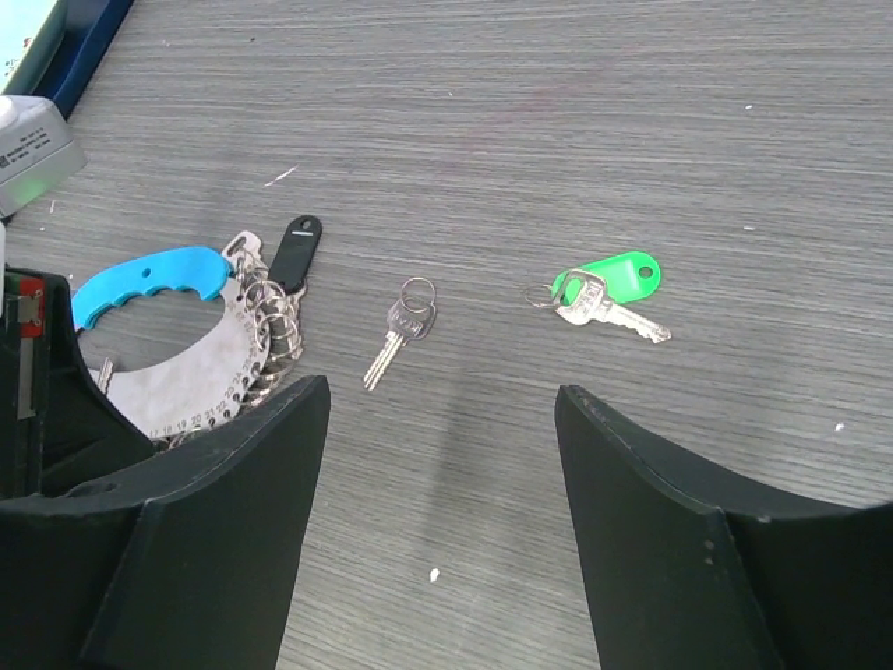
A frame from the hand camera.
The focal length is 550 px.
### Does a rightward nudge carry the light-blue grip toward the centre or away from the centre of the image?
Toward the centre.

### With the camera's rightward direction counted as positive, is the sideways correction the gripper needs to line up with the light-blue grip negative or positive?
Negative.

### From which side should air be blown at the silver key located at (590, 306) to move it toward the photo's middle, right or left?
Right.

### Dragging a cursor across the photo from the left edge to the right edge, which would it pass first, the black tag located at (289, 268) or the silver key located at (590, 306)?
The black tag.

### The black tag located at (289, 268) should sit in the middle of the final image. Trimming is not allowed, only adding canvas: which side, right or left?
Left.

